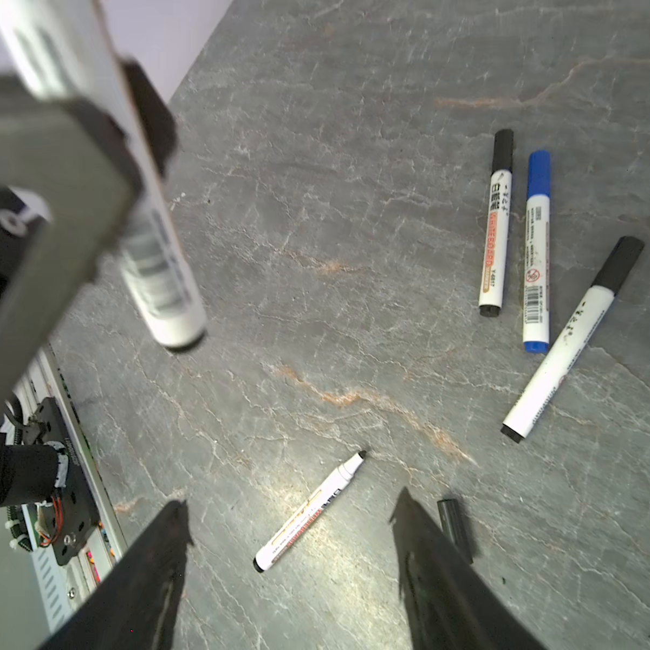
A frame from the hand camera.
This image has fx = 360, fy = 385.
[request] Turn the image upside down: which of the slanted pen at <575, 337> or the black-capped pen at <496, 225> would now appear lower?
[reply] the black-capped pen
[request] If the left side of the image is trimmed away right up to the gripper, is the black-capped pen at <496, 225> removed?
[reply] no
